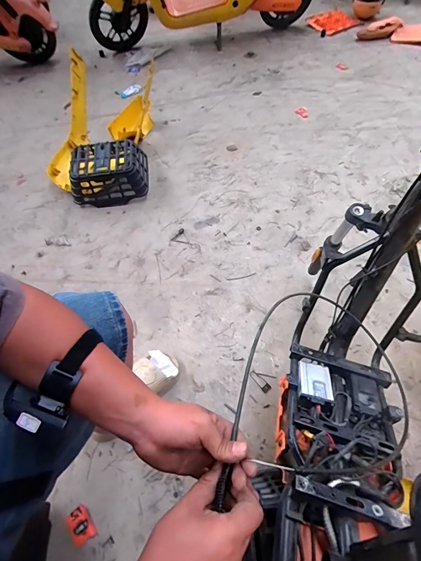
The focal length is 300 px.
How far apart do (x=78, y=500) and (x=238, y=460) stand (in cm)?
61.3

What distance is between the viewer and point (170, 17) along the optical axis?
195.3 centimetres

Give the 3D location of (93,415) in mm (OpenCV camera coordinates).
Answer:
(-132, 152, 343)

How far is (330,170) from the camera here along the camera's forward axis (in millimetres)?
1374

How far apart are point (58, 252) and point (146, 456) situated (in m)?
0.960

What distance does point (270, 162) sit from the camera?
1412 millimetres

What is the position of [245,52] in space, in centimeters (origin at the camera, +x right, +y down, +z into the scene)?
(24.0, -157.5, 209.7)

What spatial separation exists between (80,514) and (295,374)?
0.596m

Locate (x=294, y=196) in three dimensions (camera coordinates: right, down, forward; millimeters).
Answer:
(357, -357, 1287)

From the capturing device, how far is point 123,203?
4.109 feet

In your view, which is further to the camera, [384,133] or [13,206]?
[384,133]

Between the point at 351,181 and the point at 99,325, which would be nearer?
the point at 99,325

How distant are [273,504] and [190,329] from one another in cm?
51.0

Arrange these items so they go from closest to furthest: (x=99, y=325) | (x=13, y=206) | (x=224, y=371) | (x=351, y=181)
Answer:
(x=99, y=325), (x=224, y=371), (x=13, y=206), (x=351, y=181)

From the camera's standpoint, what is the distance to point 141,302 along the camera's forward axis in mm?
1014

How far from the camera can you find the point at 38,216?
1.202 metres

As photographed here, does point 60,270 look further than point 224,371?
Yes

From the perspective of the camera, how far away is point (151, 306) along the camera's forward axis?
3.301ft

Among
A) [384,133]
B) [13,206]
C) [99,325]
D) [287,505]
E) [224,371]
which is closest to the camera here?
[99,325]

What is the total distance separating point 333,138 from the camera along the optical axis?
1.485m

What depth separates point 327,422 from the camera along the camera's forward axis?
599 millimetres

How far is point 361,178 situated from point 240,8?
1.718 metres

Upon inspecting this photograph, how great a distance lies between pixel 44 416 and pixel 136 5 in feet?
8.594
